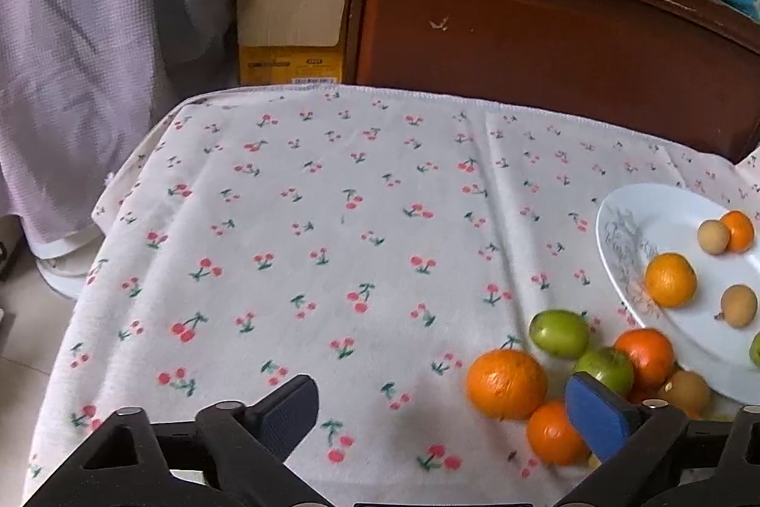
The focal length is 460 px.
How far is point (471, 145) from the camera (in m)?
0.348
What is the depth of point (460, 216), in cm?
29.0
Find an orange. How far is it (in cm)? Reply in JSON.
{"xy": [504, 381], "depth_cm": 18.3}
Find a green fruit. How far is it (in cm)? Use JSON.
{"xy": [558, 332], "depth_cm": 21.4}
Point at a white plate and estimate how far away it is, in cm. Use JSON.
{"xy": [644, 220], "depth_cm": 31.5}
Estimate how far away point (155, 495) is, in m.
0.056
